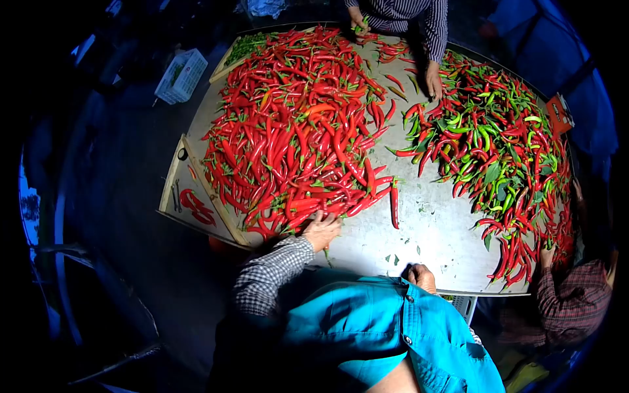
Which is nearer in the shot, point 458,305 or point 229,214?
point 229,214

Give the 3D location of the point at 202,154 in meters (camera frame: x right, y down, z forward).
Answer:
(-0.498, -0.193, 0.764)

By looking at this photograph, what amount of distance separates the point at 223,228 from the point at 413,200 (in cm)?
68.4

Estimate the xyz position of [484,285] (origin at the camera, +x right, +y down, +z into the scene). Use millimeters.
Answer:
(598, 308, 478)

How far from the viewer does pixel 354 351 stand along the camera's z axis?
166mm

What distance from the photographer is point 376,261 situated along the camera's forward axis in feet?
1.933

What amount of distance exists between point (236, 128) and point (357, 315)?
701 mm

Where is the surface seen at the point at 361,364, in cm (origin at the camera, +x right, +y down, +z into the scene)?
(4.2, 15.2, 13.4)

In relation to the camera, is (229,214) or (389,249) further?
(229,214)

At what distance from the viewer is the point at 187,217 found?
0.731 meters

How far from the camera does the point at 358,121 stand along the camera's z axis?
65.3 cm

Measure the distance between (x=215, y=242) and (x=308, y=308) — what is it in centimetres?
92.6

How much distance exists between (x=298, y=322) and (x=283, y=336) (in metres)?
0.032

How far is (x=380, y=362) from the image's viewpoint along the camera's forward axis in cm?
13.7

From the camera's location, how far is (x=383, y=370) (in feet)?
0.437

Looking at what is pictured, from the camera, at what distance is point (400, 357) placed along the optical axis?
0.473 ft

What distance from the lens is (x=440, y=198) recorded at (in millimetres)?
587

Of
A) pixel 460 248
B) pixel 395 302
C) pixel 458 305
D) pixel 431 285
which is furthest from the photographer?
pixel 458 305

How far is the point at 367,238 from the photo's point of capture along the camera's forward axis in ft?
1.995

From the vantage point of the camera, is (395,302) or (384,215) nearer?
(395,302)

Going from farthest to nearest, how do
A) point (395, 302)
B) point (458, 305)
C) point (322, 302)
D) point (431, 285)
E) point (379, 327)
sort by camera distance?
point (458, 305) > point (431, 285) > point (322, 302) > point (395, 302) > point (379, 327)

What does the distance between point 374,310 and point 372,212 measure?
421 mm

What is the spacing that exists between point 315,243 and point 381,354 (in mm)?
386
